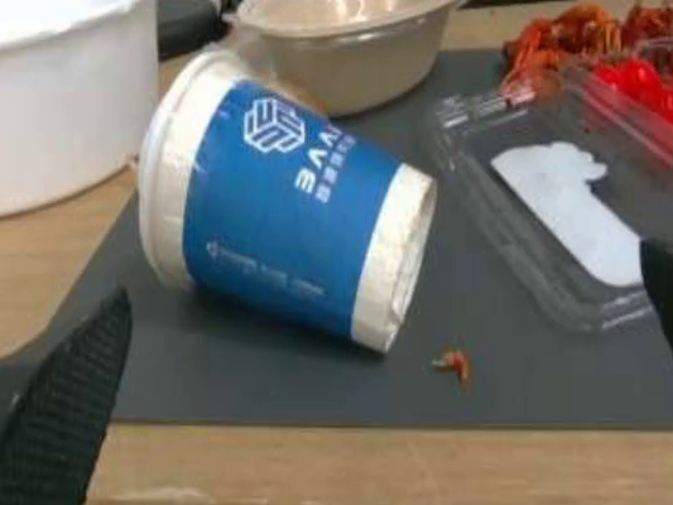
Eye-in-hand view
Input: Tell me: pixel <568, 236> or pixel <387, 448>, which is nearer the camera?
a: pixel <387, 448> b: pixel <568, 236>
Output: a: pixel <387, 448>
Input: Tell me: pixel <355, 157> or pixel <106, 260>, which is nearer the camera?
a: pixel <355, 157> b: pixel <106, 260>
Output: a: pixel <355, 157>
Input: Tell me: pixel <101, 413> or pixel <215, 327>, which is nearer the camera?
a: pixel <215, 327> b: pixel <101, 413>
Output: b: pixel <101, 413>
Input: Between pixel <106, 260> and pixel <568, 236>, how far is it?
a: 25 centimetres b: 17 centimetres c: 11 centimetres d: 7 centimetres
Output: a: 25 centimetres
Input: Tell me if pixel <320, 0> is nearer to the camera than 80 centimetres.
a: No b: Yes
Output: b: Yes
